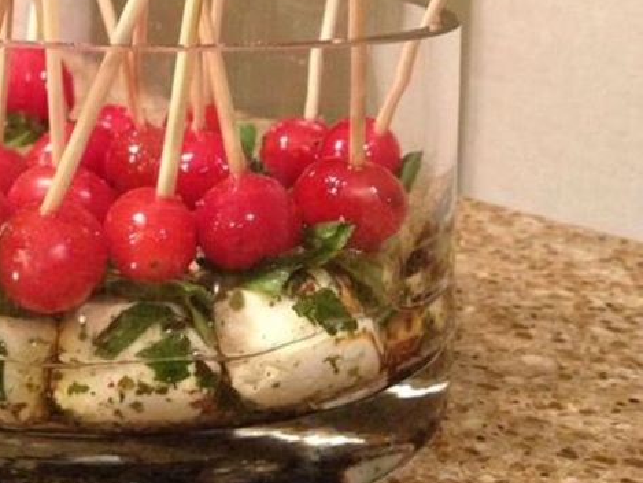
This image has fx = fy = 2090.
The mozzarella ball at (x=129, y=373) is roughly 2.8 cm across.
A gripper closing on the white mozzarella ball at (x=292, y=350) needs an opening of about 3.0 cm.
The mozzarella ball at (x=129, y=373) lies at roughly 35.8 cm from the camera.
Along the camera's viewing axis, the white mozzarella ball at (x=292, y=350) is 36.4 cm out.
